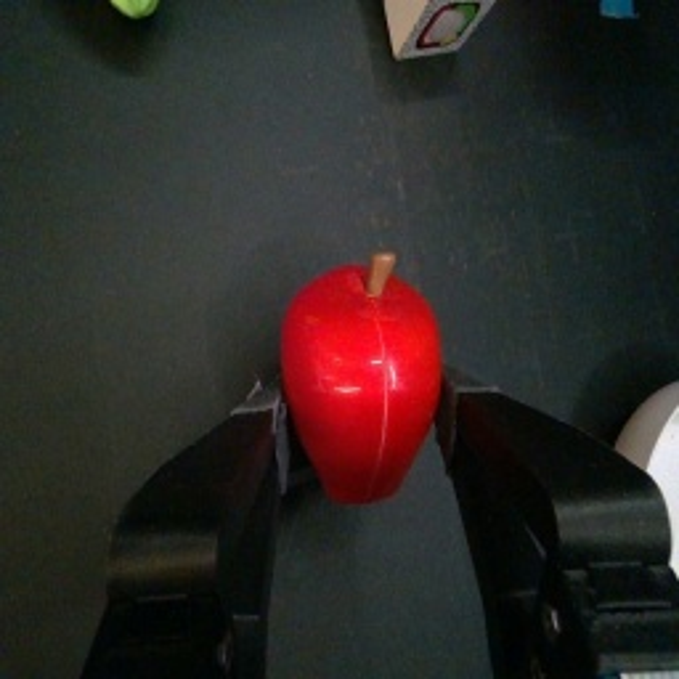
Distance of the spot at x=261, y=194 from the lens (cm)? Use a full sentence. Measured from the camera, the spot at x=261, y=194 is 20.3 cm away.
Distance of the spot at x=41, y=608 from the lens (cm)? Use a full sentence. Measured from the camera, the spot at x=41, y=608 is 15.9 cm away.
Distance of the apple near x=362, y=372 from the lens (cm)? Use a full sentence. Measured from the camera, the apple near x=362, y=372 is 11.1 cm away.
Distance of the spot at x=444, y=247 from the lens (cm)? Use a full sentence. Measured from the camera, the spot at x=444, y=247 is 22.6 cm away.
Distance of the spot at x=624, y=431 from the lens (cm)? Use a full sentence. Measured from the camera, the spot at x=624, y=431 is 22.5 cm away.
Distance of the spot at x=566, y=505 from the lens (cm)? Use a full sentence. Measured from the camera, the spot at x=566, y=505 is 7.2 cm away.
